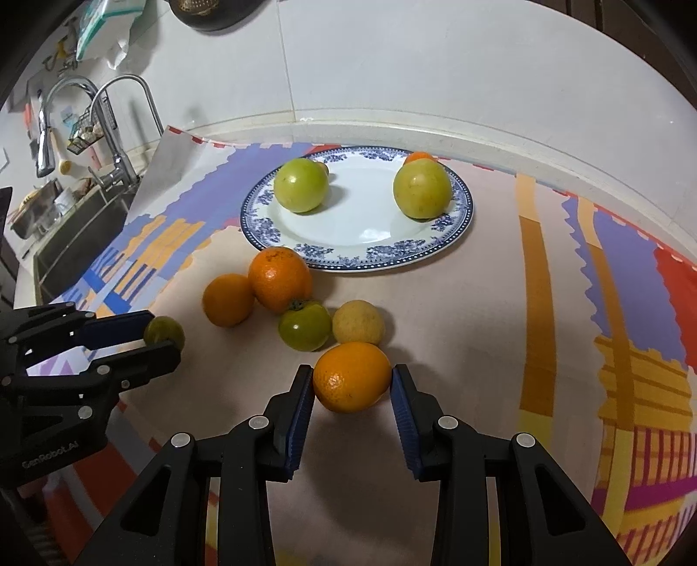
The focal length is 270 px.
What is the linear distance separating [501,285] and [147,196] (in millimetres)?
509

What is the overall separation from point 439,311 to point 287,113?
14.22 inches

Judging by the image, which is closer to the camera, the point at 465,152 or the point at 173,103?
the point at 465,152

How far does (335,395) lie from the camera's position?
0.104 meters

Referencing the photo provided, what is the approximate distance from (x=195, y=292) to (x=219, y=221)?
98 millimetres

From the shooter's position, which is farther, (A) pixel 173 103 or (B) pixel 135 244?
(A) pixel 173 103

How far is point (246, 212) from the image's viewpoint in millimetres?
230

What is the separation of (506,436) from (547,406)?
34 mm

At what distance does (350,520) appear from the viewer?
9.5cm

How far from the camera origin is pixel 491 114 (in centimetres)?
22.5

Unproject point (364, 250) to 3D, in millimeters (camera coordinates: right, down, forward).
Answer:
(9, -35, 189)

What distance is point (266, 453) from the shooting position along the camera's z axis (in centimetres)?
6.8

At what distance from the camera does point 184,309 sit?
7.11 inches

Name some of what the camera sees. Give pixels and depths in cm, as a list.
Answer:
- small orange (352, 376): 10.4 cm
- green tomato (305, 326): 13.8 cm
- pale yellow fruit (358, 323): 13.9 cm

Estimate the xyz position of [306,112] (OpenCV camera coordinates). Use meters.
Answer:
(-0.067, -0.270, 0.315)

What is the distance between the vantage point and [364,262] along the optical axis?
17.8cm

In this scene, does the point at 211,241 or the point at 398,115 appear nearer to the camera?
the point at 211,241

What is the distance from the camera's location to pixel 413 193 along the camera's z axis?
193 millimetres
